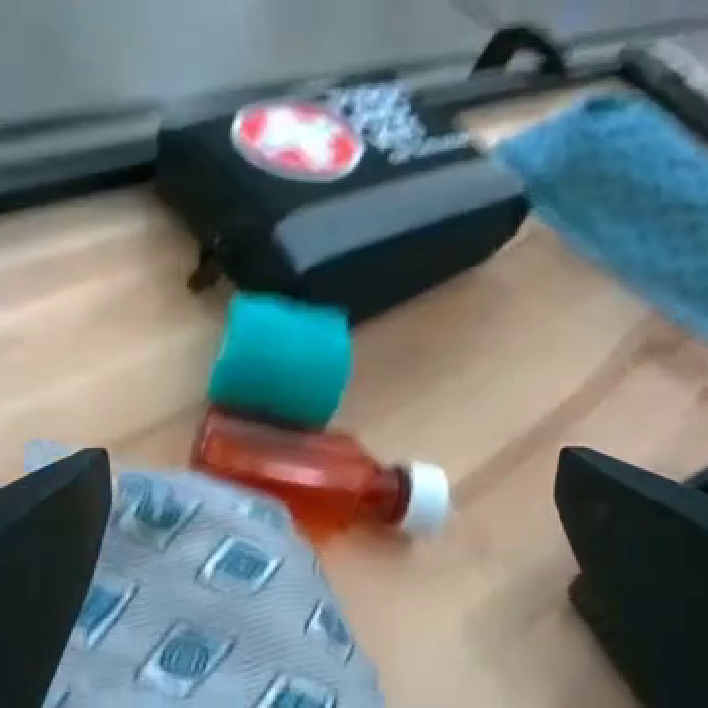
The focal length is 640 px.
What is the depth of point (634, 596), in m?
0.088
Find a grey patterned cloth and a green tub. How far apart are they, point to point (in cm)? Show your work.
Grey patterned cloth: pixel (197, 610), depth: about 16.8 cm
Green tub: pixel (280, 354), depth: about 25.7 cm
Gap across the image: about 7.2 cm
Depth gap = 25.7 - 16.8 = 8.9 cm
Straight-line distance = sqrt(gap across the image^2 + depth gap^2) = sqrt(7.2^2 + 8.9^2) = 11.4 cm
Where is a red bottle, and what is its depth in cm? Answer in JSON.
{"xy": [305, 472], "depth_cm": 24.6}
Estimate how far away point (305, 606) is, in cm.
17.8
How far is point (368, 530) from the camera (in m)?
0.273
